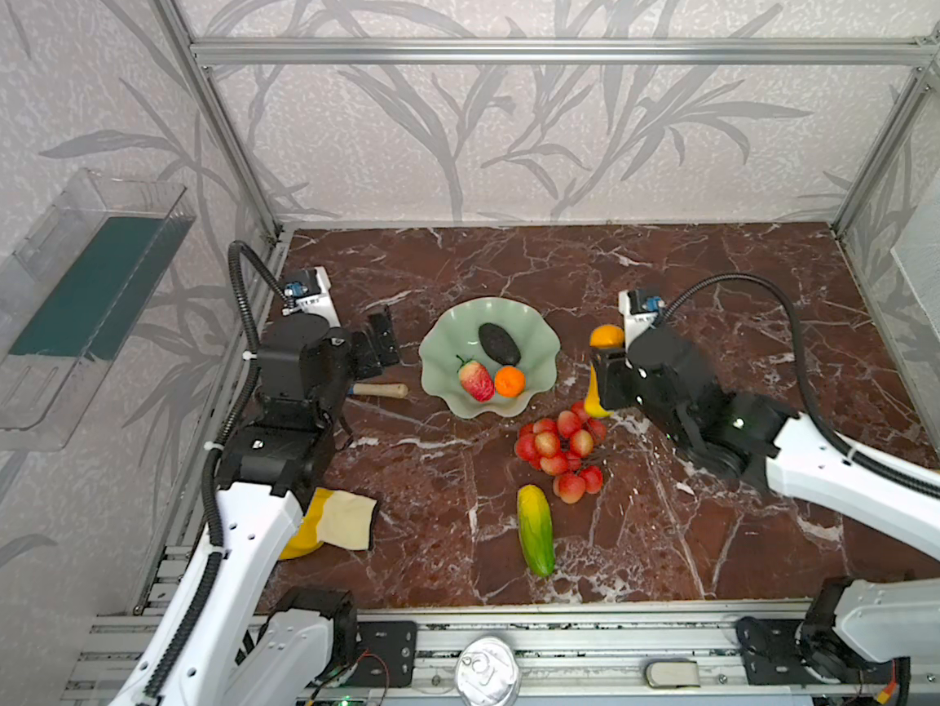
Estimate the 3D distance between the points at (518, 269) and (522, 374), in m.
0.257
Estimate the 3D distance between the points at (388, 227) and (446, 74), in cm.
36.4
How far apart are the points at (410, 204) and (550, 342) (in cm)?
45.5
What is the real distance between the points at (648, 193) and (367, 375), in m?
0.742
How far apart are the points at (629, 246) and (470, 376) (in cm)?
44.6
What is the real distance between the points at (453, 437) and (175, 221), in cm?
49.4
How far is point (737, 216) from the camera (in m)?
1.285
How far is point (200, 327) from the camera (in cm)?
103.6
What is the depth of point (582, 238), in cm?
122.0
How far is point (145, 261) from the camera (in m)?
0.687
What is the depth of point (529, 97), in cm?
105.7
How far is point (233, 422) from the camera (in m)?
0.562
